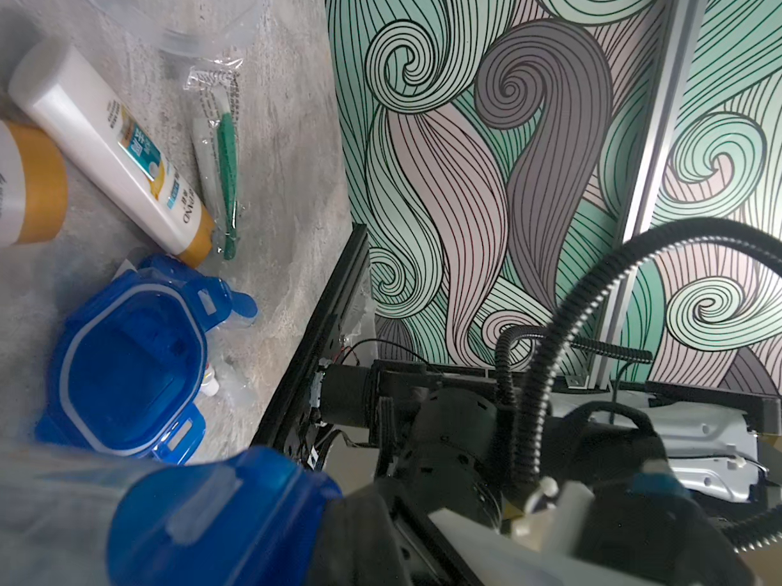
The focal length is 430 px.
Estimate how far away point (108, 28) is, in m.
0.187
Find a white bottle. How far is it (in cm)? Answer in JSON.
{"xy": [61, 91], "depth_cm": 15.4}
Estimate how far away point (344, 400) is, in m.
0.459
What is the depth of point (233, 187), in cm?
28.1
